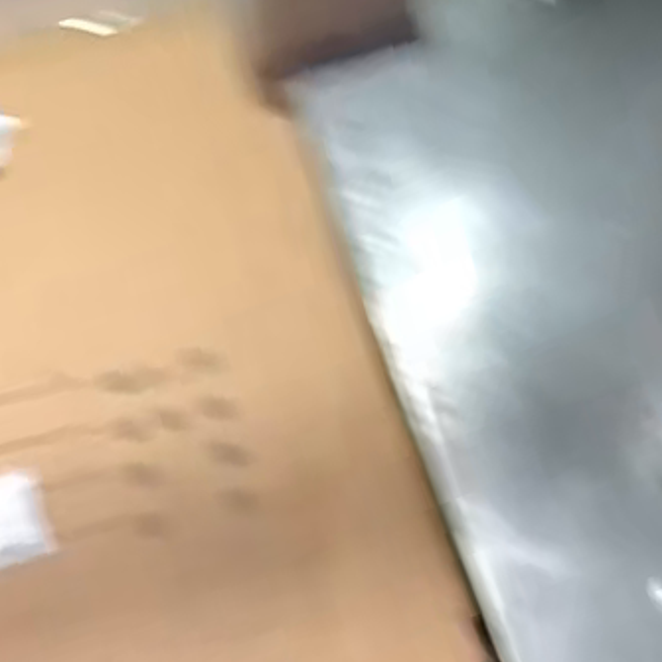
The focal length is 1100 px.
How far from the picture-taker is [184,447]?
69.3 centimetres

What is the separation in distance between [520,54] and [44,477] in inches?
16.83

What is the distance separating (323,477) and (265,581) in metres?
0.07

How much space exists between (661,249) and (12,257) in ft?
1.40

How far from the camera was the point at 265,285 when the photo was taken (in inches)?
28.54

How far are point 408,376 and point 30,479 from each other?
0.25 meters

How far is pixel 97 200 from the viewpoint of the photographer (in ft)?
2.44

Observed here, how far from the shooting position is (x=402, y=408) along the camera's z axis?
693 mm

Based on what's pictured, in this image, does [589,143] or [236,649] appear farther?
[589,143]

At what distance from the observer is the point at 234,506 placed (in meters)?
0.68

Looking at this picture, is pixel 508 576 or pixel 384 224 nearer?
pixel 508 576

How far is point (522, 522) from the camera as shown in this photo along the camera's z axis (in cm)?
67.7

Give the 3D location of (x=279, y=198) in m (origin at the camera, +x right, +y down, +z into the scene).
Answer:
(-0.035, -0.089, 0.741)

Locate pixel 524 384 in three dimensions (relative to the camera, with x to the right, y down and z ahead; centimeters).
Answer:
(12.2, 3.4, 70.3)

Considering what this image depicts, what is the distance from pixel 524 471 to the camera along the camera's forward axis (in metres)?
0.69

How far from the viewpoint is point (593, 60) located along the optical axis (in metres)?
0.77

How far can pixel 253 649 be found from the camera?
2.165 feet

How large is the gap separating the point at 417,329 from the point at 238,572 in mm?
191

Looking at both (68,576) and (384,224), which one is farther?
(384,224)

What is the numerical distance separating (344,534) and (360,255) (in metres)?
0.18

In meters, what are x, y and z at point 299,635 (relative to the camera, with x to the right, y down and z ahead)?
(-0.019, 0.186, 0.664)
